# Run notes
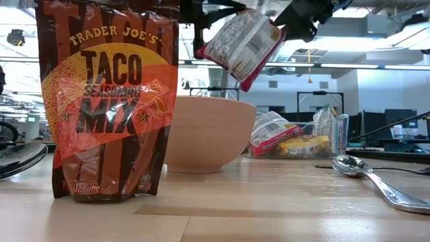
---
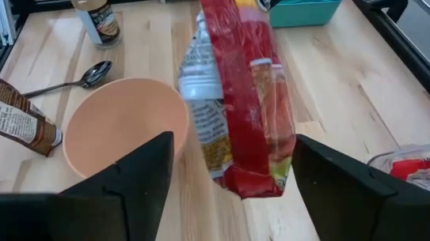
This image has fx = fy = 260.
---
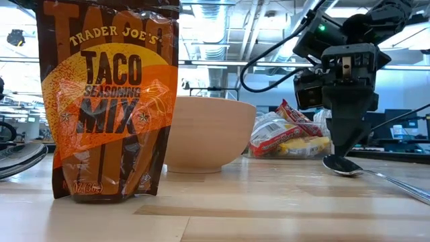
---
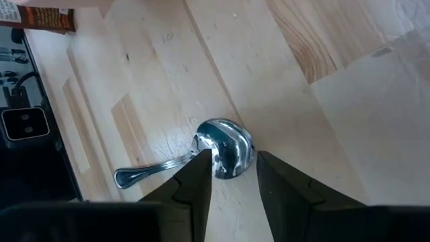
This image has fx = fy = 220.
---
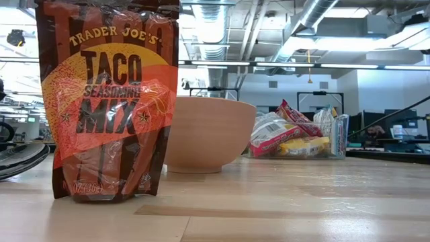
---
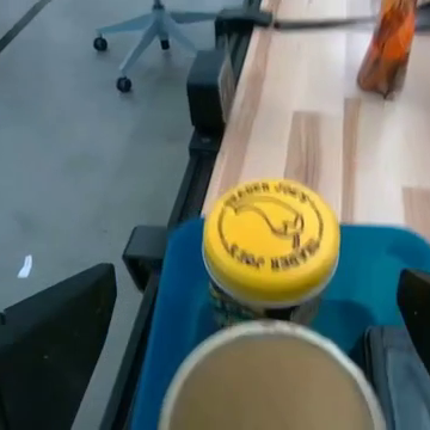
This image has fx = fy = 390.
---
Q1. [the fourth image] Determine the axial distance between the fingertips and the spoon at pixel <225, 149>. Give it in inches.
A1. 0.8 inches

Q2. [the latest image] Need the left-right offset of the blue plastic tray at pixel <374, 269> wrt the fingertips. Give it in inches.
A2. 2.6 inches to the right

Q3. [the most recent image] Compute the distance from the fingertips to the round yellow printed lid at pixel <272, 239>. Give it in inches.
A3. 1.1 inches

